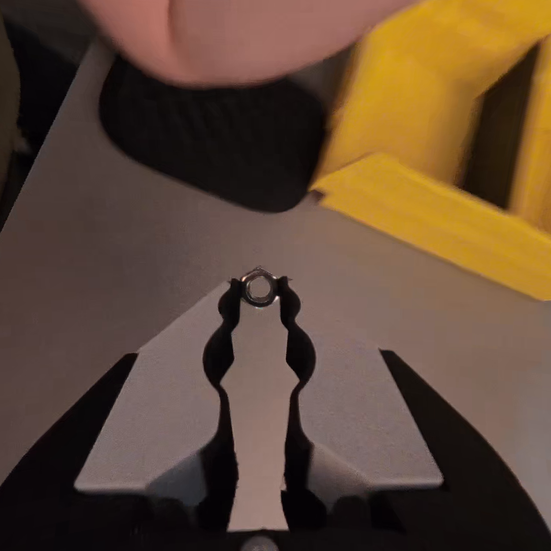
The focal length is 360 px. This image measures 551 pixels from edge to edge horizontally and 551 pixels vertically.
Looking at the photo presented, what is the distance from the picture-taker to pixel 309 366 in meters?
0.090

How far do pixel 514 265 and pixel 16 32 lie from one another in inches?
21.95

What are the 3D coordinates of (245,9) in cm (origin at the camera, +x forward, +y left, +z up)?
(22.1, 1.8, 14.8)

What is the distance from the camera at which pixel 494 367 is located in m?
0.355

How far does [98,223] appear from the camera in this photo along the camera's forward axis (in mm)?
280

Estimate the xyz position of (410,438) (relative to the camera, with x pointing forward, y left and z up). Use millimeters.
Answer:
(69, -27, -34)

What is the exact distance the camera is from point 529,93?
334mm

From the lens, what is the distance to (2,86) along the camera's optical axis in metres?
0.278

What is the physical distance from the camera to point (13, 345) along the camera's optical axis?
0.245 metres

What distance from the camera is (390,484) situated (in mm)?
60

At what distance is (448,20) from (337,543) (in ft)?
1.401

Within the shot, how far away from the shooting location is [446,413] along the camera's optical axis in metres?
0.075

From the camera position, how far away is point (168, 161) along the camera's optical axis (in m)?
0.293

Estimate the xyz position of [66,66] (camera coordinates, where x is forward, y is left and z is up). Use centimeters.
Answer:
(40.6, 22.9, 22.1)

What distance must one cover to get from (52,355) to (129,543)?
9.80 inches
